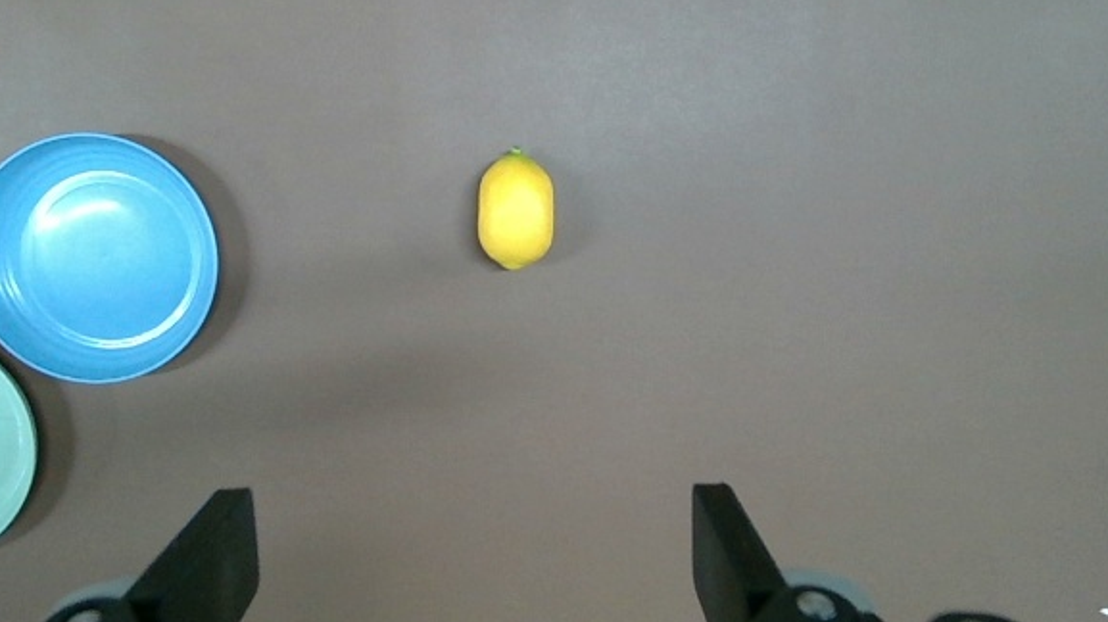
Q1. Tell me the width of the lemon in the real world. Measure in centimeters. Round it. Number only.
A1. 6

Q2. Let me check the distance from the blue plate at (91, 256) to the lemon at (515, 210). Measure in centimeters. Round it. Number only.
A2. 35

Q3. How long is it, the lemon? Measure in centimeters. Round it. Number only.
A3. 9

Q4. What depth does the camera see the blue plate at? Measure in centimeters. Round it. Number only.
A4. 59

